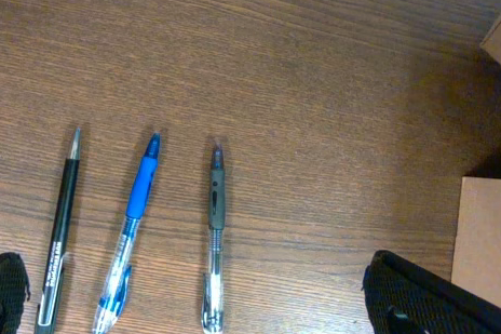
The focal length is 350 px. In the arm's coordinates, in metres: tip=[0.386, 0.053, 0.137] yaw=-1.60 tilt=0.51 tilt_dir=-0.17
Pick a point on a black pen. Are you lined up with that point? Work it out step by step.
Black pen: at (45, 320)
Where the gripper would land: (183, 206)
Gap right in the picture ≈ -0.086 m
Gap up in the picture ≈ -0.072 m
Picture right, in the arm's axes = (cos(yaw), sin(yaw)) = (cos(-1.60), sin(-1.60)) = (-0.029, -1.000)
Picture up, in the arm's axes = (-sin(yaw), cos(yaw)) = (1.000, -0.029)
Move = gap right × picture right + gap up × picture up = -0.086 × (-0.029, -1.000) + (-0.072) × (1.000, -0.029) = (-0.070, 0.088) m
Goal = tip + move = (0.386, 0.053) + (-0.070, 0.088) = (0.316, 0.141) m
Distance to move = √((-0.070)² + 0.088²) = 0.112 m
Lined up (within 0.02 m)? 0.112 ≥ 0.02, so no
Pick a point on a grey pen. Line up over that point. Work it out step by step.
Grey pen: at (212, 309)
Where the gripper would land: (183, 206)
Gap right in the picture ≈ 0.020 m
Gap up in the picture ≈ -0.068 m
Picture right, in the arm's axes = (cos(yaw), sin(yaw)) = (cos(-1.60), sin(-1.60)) = (-0.029, -1.000)
Picture up, in the arm's axes = (-sin(yaw), cos(yaw)) = (1.000, -0.029)
Move = gap right × picture right + gap up × picture up = 0.020 × (-0.029, -1.000) + (-0.068) × (1.000, -0.029) = (-0.069, -0.018) m
Goal = tip + move = (0.386, 0.053) + (-0.069, -0.018) = (0.317, 0.035) m
Distance to move = √((-0.069)² + (-0.018)²) = 0.071 m
Already lined up (within 0.02 m)? 0.071 ≥ 0.02, so no
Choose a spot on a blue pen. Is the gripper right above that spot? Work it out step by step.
Blue pen: at (112, 297)
Where the gripper would land: (183, 206)
Gap right in the picture ≈ -0.045 m
Gap up in the picture ≈ -0.058 m
Picture right, in the arm's axes = (cos(yaw), sin(yaw)) = (cos(-1.60), sin(-1.60)) = (-0.029, -1.000)
Picture up, in the arm's axes = (-sin(yaw), cos(yaw)) = (1.000, -0.029)
Move = gap right × picture right + gap up × picture up = -0.045 × (-0.029, -1.000) + (-0.058) × (1.000, -0.029) = (-0.057, 0.047) m
Goal = tip + move = (0.386, 0.053) + (-0.057, 0.047) = (0.329, 0.100) m
Distance to move = √((-0.057)² + 0.047²) = 0.074 m
Lined up (within 0.02 m)? 0.074 ≥ 0.02, so no
